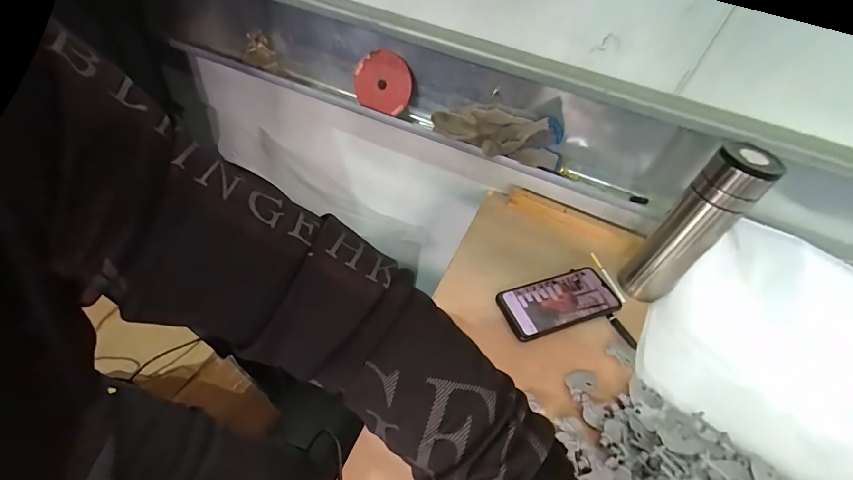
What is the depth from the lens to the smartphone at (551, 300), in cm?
52.5
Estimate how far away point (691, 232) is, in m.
0.468
